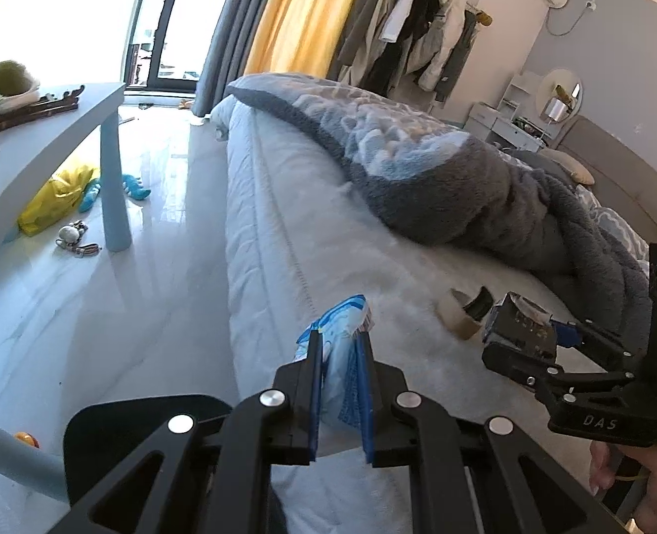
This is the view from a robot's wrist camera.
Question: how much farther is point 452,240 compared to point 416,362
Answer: 175mm

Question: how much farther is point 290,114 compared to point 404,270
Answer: 224mm

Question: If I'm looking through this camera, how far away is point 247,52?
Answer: 1372mm

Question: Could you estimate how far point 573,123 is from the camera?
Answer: 1434mm

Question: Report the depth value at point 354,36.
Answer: 1295mm

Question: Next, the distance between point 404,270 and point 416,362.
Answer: 105mm

